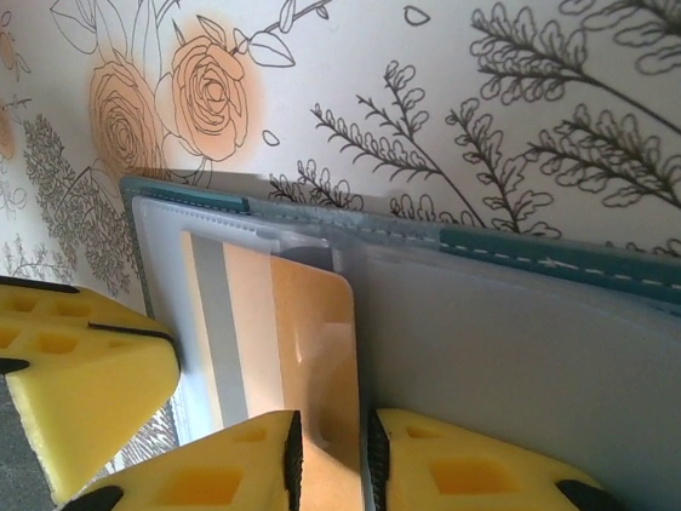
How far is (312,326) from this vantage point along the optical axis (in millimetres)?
87

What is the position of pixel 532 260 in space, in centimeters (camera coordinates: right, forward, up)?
(2.6, 6.5, -0.1)

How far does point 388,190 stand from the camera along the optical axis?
80 mm

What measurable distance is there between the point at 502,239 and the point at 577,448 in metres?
0.031

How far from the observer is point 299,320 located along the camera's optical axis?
8.9cm

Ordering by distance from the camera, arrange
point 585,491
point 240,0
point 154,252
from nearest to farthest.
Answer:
point 585,491
point 240,0
point 154,252

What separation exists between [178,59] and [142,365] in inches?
2.96

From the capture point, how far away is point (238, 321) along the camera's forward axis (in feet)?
0.341

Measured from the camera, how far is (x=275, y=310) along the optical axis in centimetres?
9.3

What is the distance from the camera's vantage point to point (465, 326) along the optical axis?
7.0 cm

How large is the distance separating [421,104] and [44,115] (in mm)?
147

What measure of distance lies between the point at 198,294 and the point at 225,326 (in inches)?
0.45

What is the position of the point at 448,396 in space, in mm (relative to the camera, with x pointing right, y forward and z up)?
(17, 76, -22)

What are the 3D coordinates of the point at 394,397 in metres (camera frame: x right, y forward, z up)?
(0.009, 0.083, -0.025)

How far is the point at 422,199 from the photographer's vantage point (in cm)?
7.6

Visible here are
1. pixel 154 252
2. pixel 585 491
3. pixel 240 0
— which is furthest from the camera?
pixel 154 252

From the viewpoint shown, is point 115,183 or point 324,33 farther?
point 115,183

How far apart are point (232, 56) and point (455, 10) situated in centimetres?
4.8

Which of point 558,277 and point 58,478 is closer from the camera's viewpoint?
point 558,277

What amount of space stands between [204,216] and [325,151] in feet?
0.108

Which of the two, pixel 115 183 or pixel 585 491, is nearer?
pixel 585 491

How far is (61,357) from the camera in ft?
0.350

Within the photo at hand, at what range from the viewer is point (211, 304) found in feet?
0.360
